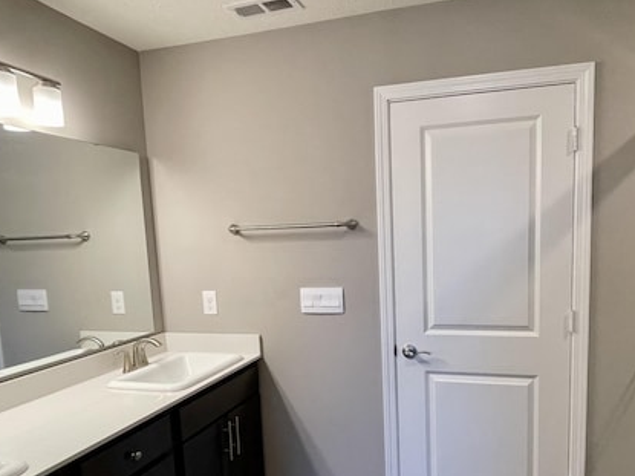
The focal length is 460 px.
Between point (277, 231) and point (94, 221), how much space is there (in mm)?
835

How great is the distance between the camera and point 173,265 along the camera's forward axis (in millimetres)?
2524

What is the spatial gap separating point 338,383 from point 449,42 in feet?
5.37

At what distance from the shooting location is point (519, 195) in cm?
188

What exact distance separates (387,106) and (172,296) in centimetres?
148

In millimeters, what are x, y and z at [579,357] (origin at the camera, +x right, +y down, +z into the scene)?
(1118, 508, 1787)

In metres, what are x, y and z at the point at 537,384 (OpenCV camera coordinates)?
(0.97, 0.65, 1.86)

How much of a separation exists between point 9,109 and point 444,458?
2314mm

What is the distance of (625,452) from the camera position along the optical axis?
173cm

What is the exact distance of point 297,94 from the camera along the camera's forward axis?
2.26 meters

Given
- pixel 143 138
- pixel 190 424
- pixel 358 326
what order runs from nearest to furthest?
pixel 190 424 < pixel 358 326 < pixel 143 138

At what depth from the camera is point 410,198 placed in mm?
2049

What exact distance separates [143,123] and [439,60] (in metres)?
1.54

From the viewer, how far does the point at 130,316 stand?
236 cm

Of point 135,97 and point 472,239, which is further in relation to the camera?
point 135,97

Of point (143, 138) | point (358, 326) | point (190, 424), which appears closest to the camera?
point (190, 424)

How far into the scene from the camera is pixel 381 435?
2120 mm

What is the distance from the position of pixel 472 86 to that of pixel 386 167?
0.49 meters

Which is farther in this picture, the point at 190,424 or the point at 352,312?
the point at 352,312

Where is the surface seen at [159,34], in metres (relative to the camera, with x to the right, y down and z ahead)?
(-0.73, -0.94, 2.38)

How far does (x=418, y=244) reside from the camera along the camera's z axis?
2.04 metres

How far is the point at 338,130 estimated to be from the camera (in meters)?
2.19

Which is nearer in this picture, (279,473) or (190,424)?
(190,424)
